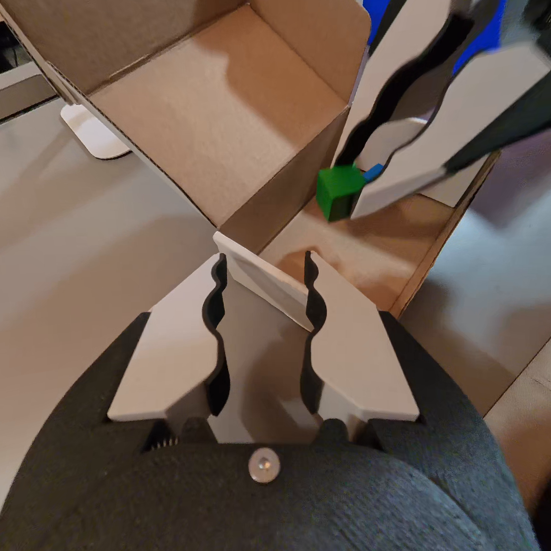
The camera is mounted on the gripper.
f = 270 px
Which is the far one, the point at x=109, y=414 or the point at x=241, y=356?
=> the point at x=241, y=356
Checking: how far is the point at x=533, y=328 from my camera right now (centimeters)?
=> 16.4cm
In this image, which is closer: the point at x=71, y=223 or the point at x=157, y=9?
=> the point at x=157, y=9
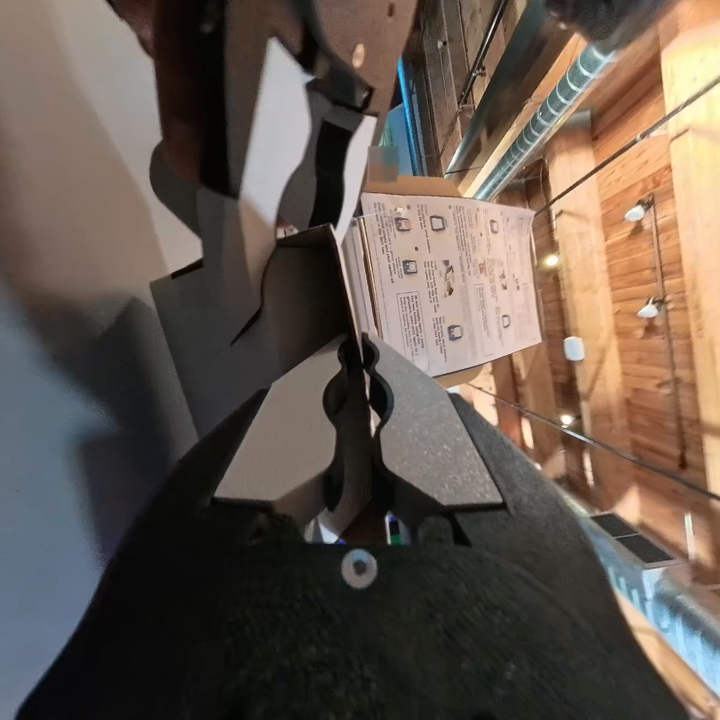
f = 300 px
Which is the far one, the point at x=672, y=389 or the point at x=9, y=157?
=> the point at x=672, y=389
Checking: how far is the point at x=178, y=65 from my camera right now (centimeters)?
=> 8.5cm
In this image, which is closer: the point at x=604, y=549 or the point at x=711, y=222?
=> the point at x=711, y=222
